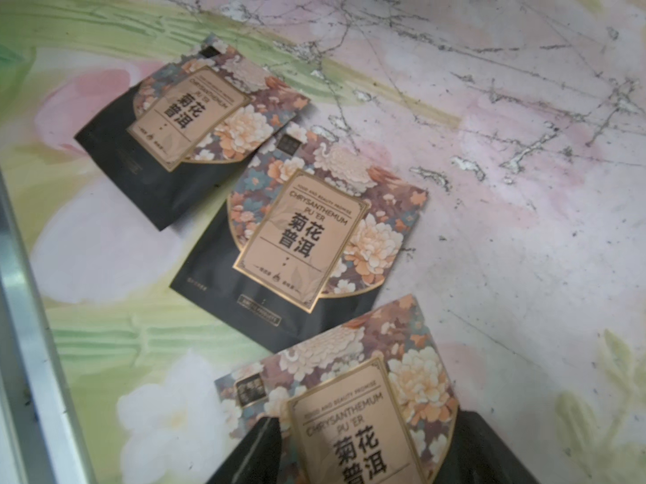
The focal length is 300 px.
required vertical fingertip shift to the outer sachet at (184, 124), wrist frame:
7.9 cm up
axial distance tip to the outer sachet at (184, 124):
8.9 cm
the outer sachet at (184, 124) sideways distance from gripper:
8.7 cm to the left
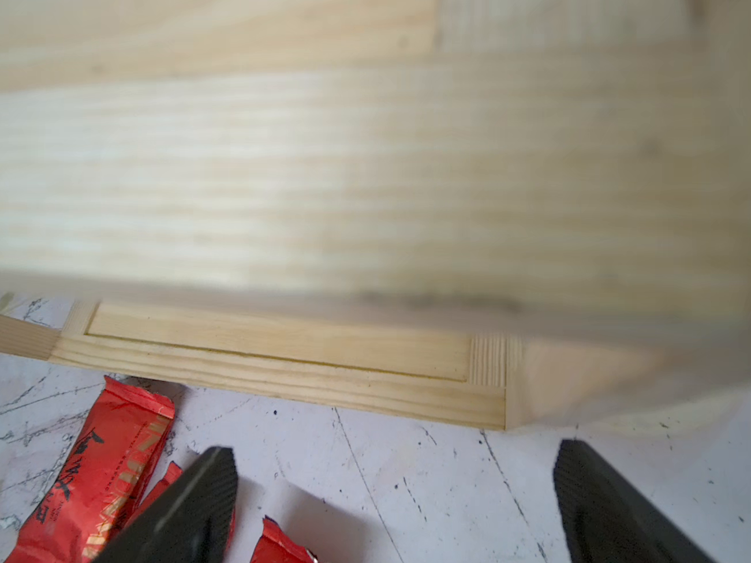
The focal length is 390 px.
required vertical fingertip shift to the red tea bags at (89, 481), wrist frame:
12.4 cm down
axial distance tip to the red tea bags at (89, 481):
7.7 cm
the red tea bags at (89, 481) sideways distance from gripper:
17.4 cm to the left
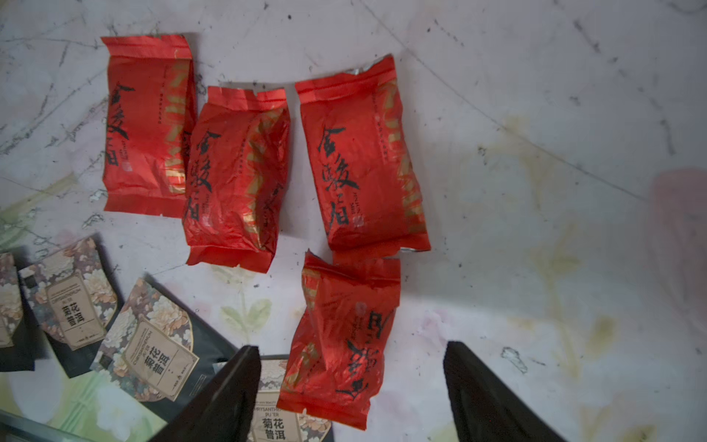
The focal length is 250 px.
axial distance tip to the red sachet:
2.9 cm
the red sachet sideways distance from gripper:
0.4 cm to the left
